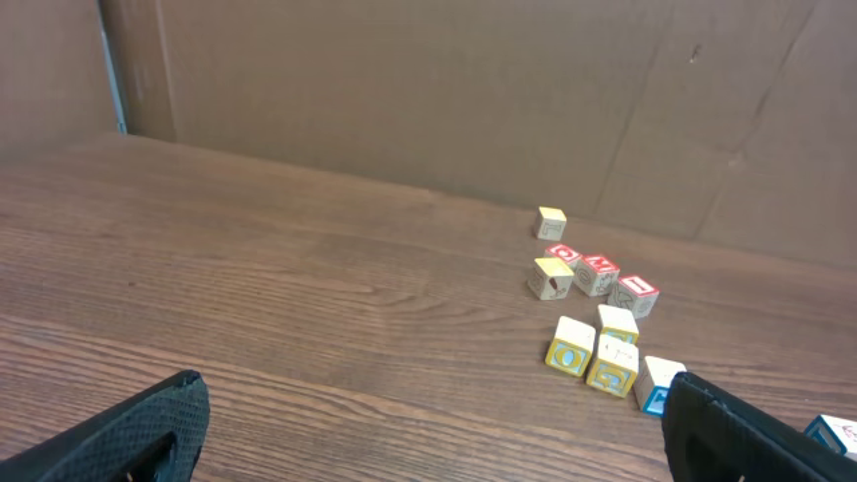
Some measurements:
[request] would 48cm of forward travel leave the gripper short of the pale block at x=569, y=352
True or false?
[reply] False.
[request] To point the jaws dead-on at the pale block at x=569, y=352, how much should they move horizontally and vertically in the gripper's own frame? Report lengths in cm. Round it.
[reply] It's 11cm right and 15cm down in the gripper's frame.
